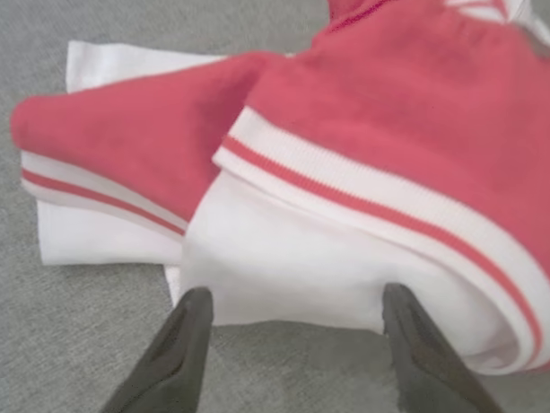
Need depth of the garment near <440, 144> from the camera. Report lengths in cm. Leave out the unit.
Answer: 11.5
Need depth of the spot at pixel <440, 228> from the camera. Report lengths in cm. Leave out the unit.
Answer: 10.6
Need depth of the spot at pixel <522, 162> from the camera. Report lengths in cm. Leave out the unit.
Answer: 11.6
Need depth of the spot at pixel <100, 150> from the camera. Report lengths in cm. Leave out the unit.
Answer: 13.3
